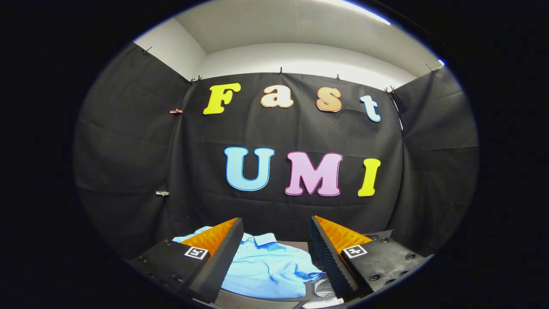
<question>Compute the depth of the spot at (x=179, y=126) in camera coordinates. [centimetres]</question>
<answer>87.1</answer>
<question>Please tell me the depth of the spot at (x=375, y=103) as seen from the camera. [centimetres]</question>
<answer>91.0</answer>
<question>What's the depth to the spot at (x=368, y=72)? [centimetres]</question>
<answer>96.4</answer>
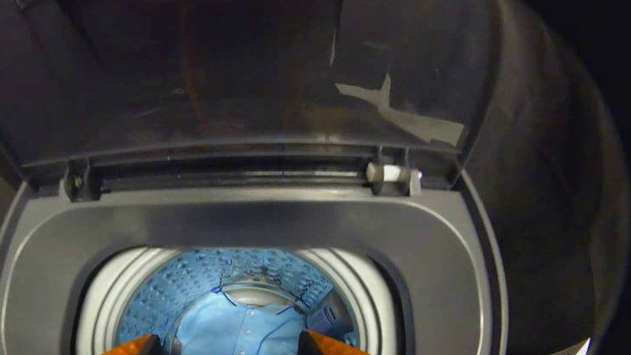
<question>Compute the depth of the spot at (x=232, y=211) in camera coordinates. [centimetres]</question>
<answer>17.2</answer>
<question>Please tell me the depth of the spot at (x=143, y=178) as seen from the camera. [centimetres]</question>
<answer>17.3</answer>
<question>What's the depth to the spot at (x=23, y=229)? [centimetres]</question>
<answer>12.2</answer>
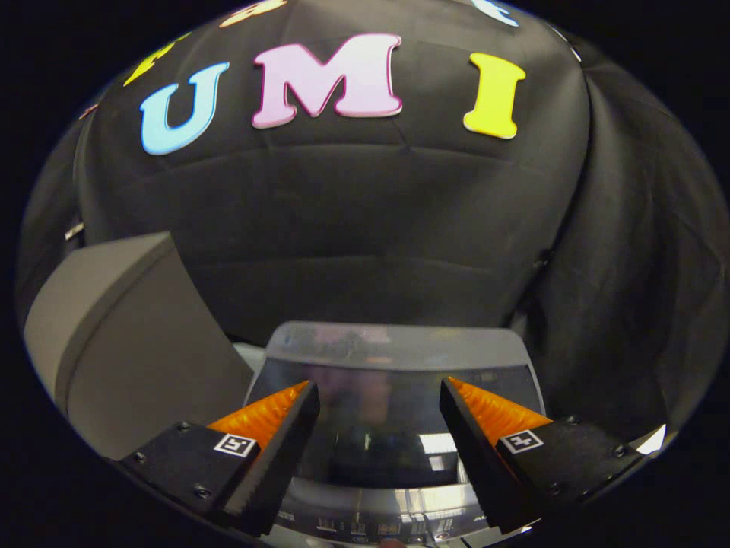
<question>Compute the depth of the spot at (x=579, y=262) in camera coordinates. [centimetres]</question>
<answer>56.5</answer>
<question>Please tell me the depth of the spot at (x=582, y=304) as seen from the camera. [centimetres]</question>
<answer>56.3</answer>
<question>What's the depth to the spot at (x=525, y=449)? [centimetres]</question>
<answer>5.0</answer>
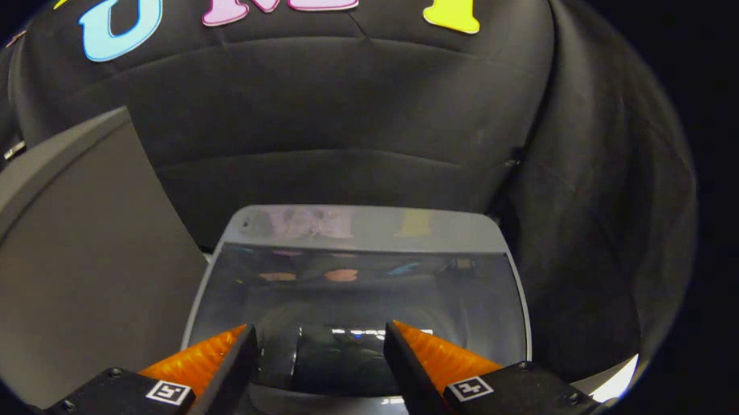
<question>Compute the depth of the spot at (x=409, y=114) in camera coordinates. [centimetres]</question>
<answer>64.2</answer>
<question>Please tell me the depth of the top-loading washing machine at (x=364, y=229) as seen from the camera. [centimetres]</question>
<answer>31.9</answer>
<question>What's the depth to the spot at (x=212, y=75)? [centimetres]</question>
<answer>47.3</answer>
